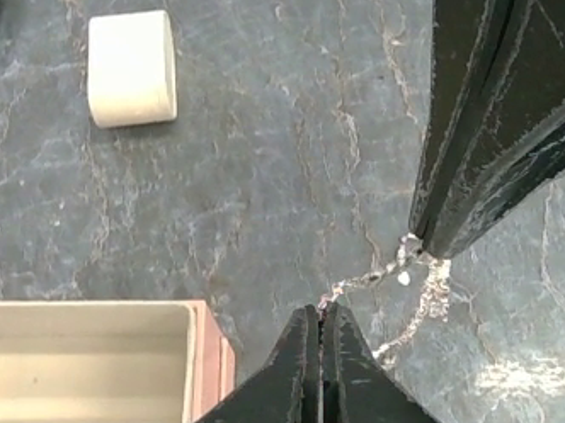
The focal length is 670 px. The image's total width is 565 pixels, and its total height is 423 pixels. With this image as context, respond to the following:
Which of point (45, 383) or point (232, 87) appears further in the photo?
point (232, 87)

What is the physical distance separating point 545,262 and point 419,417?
297 millimetres

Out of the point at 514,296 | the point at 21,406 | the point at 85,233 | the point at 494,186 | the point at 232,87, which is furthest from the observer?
the point at 232,87

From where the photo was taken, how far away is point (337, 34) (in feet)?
1.40

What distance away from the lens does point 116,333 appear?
0.964 ft

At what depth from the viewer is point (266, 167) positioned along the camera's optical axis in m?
0.39

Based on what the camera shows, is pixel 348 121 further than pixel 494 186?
Yes

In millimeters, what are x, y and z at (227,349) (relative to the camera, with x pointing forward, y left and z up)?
(311, 25, -64)

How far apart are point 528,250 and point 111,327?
22.1 cm

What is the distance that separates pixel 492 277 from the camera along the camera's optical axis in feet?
1.15

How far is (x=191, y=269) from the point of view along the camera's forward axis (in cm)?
36.4

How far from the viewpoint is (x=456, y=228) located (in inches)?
5.56

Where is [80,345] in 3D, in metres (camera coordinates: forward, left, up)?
(0.300, 0.089, -0.060)

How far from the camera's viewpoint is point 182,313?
27.0 cm

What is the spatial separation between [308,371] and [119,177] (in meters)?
0.31

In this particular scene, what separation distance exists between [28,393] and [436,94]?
0.24 meters

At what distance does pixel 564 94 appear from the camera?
0.317 ft

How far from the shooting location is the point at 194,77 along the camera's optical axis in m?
0.42

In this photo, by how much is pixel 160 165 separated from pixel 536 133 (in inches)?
12.04

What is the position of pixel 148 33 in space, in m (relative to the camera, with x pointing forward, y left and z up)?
(0.392, 0.076, 0.102)

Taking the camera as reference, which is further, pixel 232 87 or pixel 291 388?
pixel 232 87

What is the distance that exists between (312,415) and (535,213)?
311 mm

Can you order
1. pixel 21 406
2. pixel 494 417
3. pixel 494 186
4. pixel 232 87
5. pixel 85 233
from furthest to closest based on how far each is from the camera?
pixel 232 87
pixel 85 233
pixel 494 417
pixel 21 406
pixel 494 186
